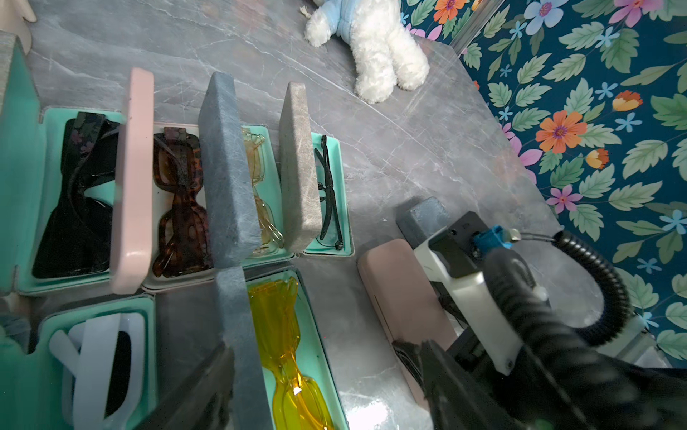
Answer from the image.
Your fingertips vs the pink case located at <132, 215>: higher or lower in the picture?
lower

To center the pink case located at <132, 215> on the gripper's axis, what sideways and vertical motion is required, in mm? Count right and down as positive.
-125, -20

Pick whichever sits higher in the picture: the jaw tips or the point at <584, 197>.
the point at <584, 197>

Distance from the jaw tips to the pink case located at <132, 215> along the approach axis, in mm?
72

